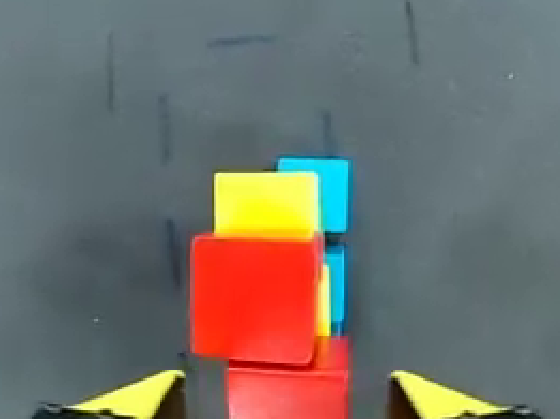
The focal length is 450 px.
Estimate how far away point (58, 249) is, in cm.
23.6
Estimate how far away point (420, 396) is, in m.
0.090
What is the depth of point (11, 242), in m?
0.239
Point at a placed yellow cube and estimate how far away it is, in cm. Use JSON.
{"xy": [266, 204], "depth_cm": 13.3}
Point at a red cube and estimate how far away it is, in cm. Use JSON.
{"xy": [255, 285], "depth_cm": 10.3}
